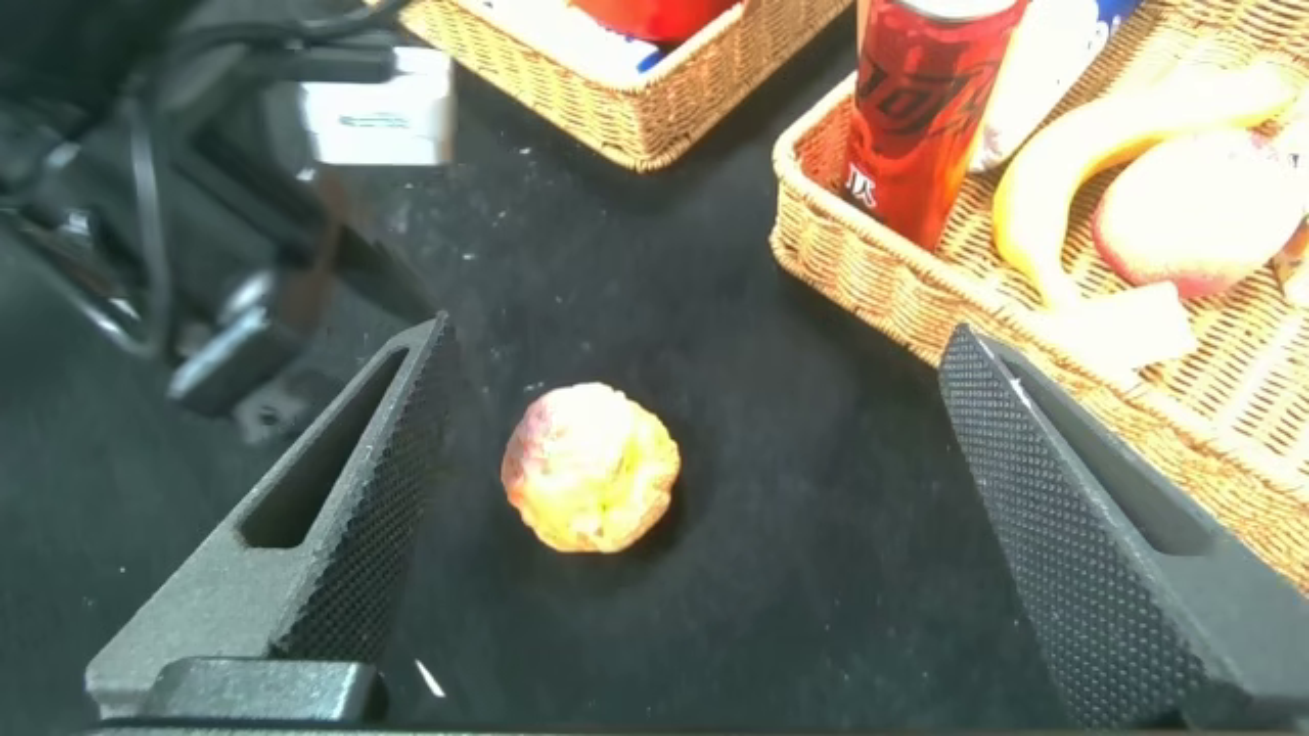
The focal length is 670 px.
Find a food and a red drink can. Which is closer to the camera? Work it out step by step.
Food: at (594, 461), depth ≈ 28.6 cm
Red drink can: at (933, 39), depth ≈ 23.3 cm
Comparison: 23.3 < 28.6
Closer: red drink can
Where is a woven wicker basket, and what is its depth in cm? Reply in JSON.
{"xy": [1175, 407], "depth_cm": 24.0}
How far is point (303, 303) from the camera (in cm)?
21.8
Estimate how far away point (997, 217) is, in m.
0.34
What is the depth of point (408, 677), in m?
0.29
